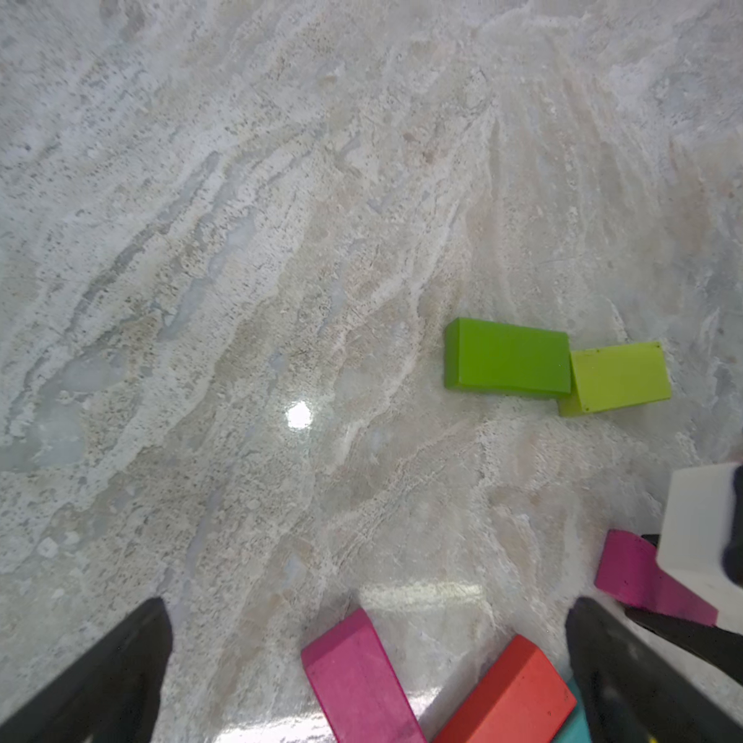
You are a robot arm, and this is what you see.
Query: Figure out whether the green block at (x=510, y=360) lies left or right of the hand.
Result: Right.
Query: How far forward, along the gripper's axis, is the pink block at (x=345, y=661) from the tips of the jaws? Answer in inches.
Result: About 1.3 inches.
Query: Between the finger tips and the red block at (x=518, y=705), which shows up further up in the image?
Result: The finger tips.
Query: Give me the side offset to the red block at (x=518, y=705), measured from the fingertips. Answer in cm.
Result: 6.1 centimetres right.
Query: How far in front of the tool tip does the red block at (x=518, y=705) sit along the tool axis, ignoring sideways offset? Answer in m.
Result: About 0.034 metres.
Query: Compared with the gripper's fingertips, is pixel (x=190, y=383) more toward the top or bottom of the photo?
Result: Top.
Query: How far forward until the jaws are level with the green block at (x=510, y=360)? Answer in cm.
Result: About 11.3 centimetres.
